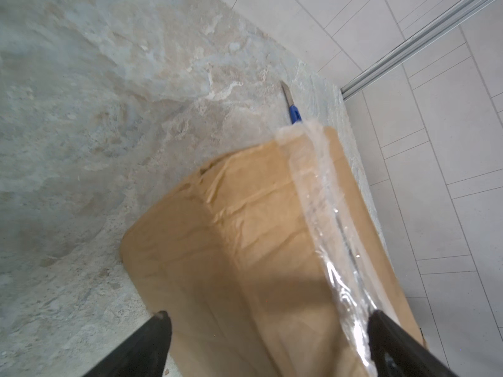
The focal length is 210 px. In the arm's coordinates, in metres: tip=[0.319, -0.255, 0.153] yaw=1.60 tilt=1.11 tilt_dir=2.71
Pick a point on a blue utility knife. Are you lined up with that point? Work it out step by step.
Blue utility knife: at (294, 114)
Where the gripper would land if lowered vertically: (266, 323)
Error right in the image ≈ 0.179 m
Error up in the image ≈ 0.343 m
Image right, in the arm's axes = (cos(yaw), sin(yaw)) = (cos(1.60), sin(1.60)) = (-0.029, 1.000)
Image up, in the arm's axes = (-sin(yaw), cos(yaw)) = (-1.000, -0.029)
Move = error right × image right + error up × image up = 0.179 × (-0.029, 1.000) + 0.343 × (-1.000, -0.029) = (-0.348, 0.169) m
Target = tip + move = (0.319, -0.255) + (-0.348, 0.169) = (-0.029, -0.086) m
Length of the move = √((-0.348)² + 0.169²) = 0.387 m
Lined up (within 0.02 m)? 0.387 ≥ 0.02, so no
